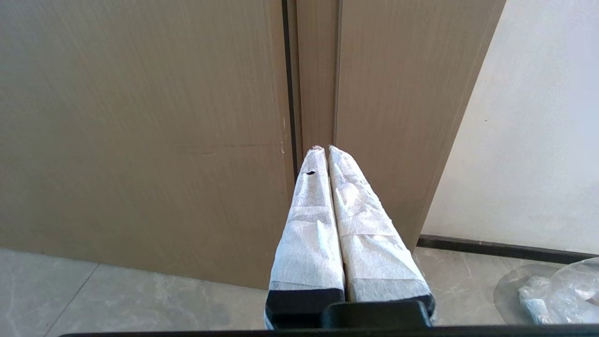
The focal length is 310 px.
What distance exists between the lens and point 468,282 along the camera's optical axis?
32.14 inches

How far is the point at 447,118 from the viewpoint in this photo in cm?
44.4

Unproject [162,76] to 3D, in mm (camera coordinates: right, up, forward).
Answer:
(-190, 132, 412)

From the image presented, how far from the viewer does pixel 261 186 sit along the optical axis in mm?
527

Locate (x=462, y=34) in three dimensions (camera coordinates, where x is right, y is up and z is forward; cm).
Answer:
(19.5, 16.8, 36.5)

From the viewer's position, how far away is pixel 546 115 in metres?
0.590

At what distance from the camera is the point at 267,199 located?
1.796 ft

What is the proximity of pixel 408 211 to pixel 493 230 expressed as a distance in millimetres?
402

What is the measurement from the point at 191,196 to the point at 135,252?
0.336 m

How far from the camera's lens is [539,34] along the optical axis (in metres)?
0.501

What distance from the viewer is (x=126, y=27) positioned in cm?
37.3

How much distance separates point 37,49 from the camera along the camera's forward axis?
1.371 feet

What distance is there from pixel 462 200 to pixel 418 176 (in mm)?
327

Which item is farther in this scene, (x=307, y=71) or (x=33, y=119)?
(x=33, y=119)

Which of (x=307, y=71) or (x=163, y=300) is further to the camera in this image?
(x=163, y=300)

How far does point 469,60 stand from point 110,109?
51.9cm

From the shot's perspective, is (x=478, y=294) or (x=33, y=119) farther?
(x=478, y=294)
